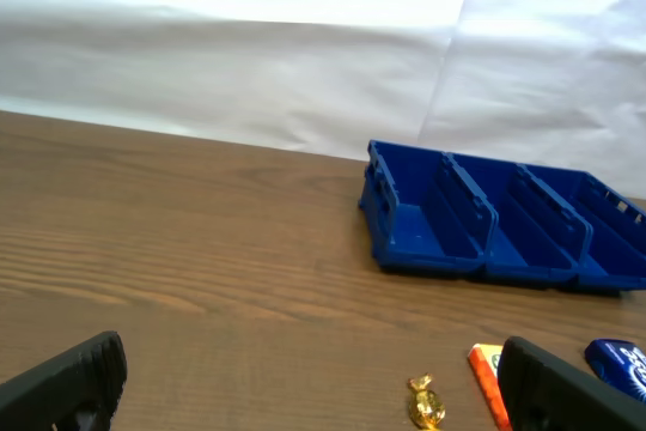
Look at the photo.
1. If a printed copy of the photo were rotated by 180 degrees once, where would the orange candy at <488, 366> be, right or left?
Left.
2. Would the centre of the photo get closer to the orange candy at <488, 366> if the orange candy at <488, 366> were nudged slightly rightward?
No.
